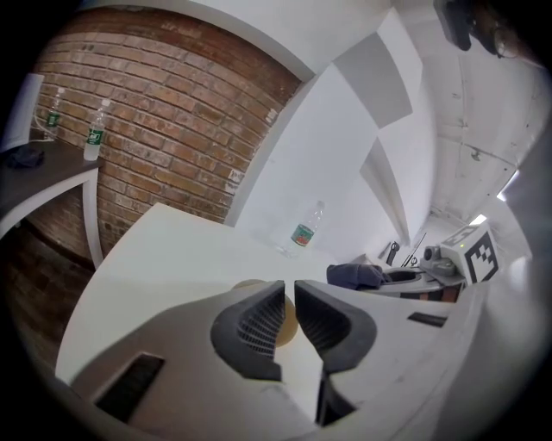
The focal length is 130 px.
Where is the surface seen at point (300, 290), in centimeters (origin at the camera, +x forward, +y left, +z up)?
(9.4, -1.5, -5.9)

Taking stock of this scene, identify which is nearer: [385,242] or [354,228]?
[354,228]

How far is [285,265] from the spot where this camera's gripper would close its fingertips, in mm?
301

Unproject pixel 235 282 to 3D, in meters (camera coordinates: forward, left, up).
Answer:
(0.243, 0.095, -0.135)

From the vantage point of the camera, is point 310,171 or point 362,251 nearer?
point 310,171

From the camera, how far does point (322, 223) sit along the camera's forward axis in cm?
59.5

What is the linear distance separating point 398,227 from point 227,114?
8.717 feet

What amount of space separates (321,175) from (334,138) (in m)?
0.153

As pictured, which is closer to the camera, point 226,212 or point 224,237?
point 224,237

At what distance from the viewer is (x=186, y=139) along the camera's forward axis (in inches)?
14.99

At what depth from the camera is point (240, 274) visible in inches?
10.55

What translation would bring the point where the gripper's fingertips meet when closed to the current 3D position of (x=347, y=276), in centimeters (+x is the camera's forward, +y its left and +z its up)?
(2.6, -6.8, -1.7)

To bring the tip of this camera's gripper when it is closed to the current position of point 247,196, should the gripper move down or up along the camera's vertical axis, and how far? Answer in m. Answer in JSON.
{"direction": "up", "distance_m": 0.120}

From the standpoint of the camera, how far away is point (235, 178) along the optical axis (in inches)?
21.12

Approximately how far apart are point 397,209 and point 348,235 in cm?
103.7

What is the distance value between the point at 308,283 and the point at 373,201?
4.241 feet

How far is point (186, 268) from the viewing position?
0.200 metres

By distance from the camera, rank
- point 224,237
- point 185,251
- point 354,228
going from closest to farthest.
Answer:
point 185,251
point 224,237
point 354,228

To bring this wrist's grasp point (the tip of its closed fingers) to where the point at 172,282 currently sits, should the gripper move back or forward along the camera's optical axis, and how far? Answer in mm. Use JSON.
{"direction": "forward", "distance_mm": 49}

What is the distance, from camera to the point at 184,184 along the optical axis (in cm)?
45.0

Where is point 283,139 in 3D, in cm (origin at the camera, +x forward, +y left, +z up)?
(36.7, -0.3, 24.3)

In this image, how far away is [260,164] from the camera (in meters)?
0.413

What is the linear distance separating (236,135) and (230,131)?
3.0 centimetres

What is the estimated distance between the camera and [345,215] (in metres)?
0.965

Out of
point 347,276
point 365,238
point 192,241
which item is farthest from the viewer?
point 365,238

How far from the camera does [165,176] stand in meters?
0.399

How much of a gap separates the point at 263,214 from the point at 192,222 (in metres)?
0.229
